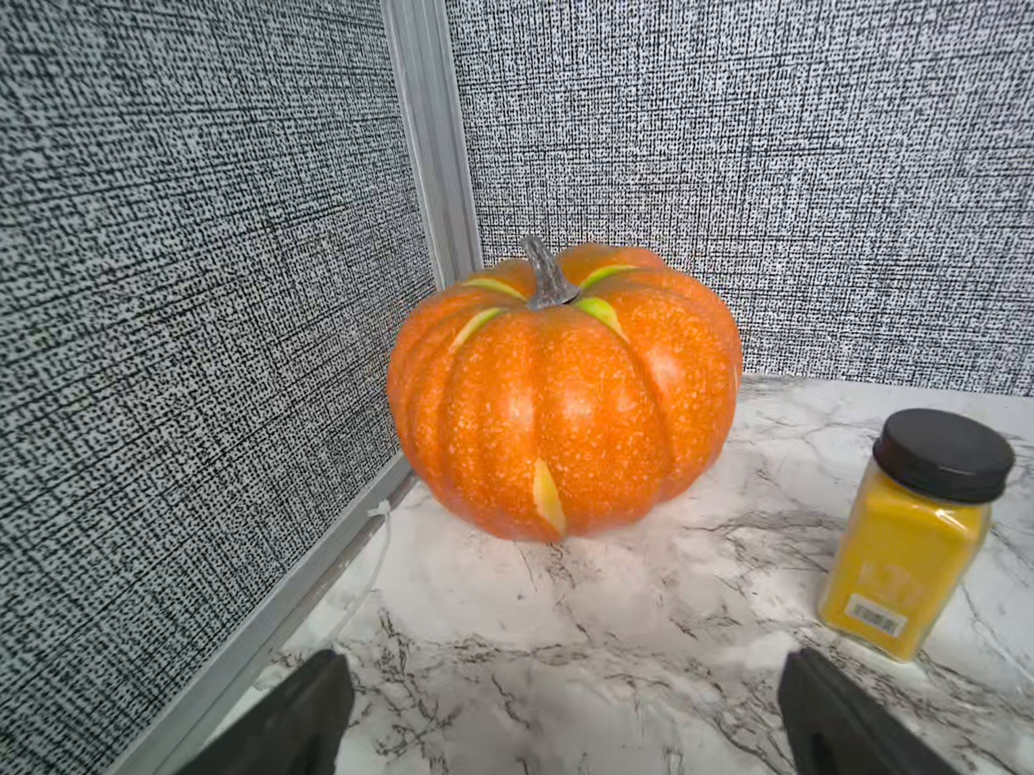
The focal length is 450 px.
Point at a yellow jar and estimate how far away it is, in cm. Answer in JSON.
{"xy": [941, 463], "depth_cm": 17.1}
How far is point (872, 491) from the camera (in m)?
0.189
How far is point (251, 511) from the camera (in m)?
0.296
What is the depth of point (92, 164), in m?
0.203
